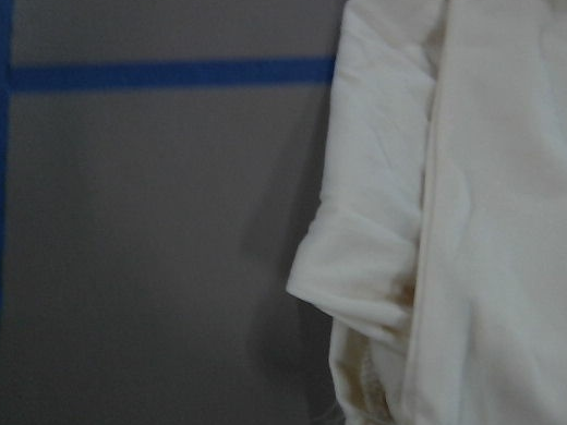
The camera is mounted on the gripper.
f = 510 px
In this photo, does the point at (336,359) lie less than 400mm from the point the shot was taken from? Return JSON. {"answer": true}
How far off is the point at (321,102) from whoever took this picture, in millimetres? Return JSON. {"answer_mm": 200}
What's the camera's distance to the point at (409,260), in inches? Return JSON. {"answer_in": 6.8}
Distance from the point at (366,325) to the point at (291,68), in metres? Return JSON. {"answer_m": 0.104}
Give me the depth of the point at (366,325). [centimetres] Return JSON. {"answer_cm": 16.8}
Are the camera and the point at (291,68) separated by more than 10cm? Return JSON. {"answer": true}
